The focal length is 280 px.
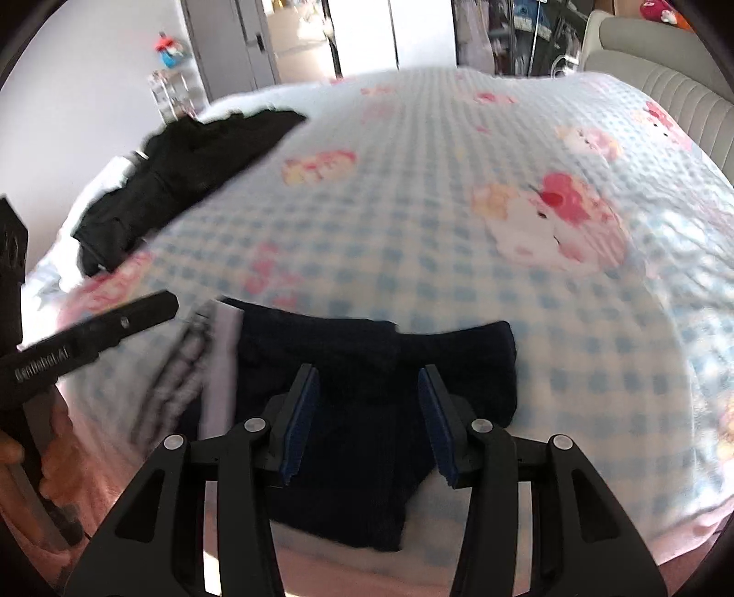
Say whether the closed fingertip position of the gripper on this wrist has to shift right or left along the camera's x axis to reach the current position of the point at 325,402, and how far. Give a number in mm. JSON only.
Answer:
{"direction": "left", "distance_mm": 22}

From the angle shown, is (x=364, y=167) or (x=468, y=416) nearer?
(x=468, y=416)

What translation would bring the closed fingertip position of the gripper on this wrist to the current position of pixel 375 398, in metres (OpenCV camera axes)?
(0.004, 0.015, 0.010)

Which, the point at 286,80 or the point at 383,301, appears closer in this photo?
the point at 383,301

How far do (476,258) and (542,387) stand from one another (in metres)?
0.115

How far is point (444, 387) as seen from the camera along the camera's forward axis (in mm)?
97

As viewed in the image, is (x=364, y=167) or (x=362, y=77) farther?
(x=362, y=77)

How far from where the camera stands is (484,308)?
6.93 inches

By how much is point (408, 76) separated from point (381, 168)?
2.718ft

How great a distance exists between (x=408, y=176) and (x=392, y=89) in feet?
2.081

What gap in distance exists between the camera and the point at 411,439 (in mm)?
129

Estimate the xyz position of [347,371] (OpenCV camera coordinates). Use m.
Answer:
(-0.009, 0.037, 0.140)

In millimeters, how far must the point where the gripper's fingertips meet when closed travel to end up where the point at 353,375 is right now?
13

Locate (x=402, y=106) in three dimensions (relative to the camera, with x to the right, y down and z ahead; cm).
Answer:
(8.6, -45.2, 54.8)

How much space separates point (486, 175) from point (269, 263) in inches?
10.65

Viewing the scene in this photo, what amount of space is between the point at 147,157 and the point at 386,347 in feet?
1.440

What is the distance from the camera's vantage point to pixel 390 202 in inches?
10.83

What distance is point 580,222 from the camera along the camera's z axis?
0.230 m

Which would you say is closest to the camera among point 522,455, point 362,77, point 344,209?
point 522,455

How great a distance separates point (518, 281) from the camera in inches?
7.34

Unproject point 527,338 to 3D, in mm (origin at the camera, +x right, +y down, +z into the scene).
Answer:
(101, 24, 153)

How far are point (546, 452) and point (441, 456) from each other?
0.034m

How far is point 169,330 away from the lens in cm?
20.2

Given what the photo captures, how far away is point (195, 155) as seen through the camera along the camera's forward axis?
0.341 m

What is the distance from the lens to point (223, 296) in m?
0.219

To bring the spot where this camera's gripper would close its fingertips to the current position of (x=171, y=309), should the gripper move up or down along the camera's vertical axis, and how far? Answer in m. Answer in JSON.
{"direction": "up", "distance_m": 0.030}

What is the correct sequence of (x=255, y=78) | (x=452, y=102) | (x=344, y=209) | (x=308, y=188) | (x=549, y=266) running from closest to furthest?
1. (x=549, y=266)
2. (x=344, y=209)
3. (x=308, y=188)
4. (x=452, y=102)
5. (x=255, y=78)
